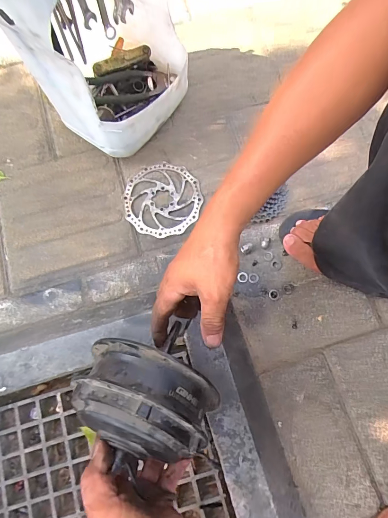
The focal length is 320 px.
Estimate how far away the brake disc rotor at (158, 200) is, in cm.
61.7
